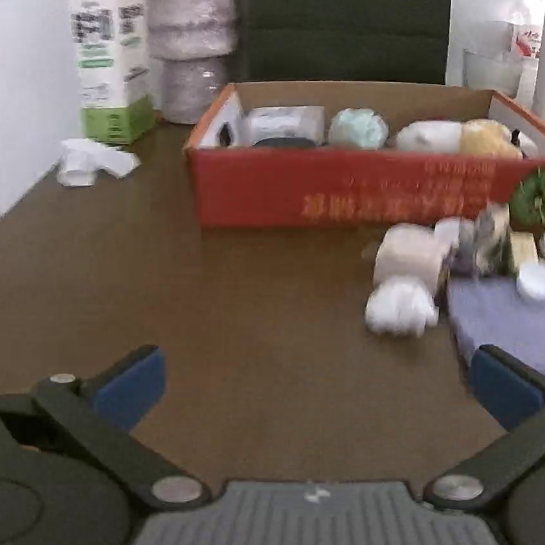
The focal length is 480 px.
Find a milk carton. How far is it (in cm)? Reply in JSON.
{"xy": [110, 52], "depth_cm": 50.3}
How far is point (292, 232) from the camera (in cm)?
38.7
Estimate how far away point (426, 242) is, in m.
0.32
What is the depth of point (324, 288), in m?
0.33
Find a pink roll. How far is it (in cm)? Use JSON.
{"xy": [411, 255], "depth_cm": 30.5}
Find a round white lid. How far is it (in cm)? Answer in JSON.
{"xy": [538, 284], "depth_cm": 30.8}
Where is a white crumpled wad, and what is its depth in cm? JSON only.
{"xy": [398, 309], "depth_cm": 27.9}
